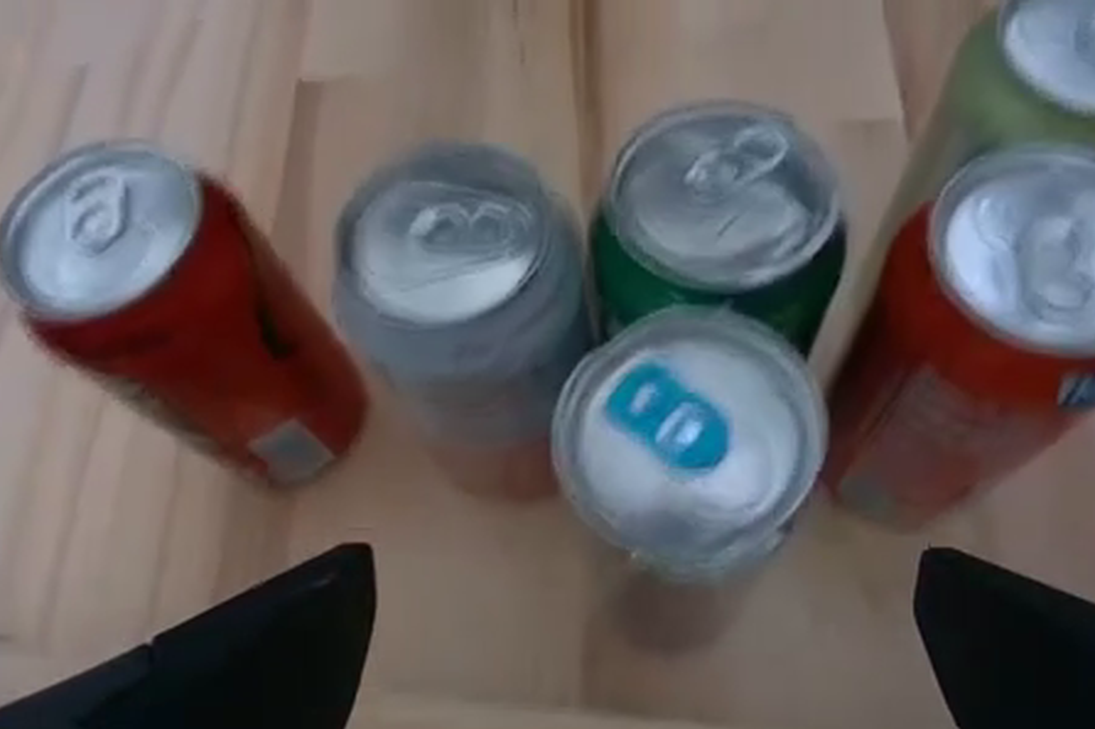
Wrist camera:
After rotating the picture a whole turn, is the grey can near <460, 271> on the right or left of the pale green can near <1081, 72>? left
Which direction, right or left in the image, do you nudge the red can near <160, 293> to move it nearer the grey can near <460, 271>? right
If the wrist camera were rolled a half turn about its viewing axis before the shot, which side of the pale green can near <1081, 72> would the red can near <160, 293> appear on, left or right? right
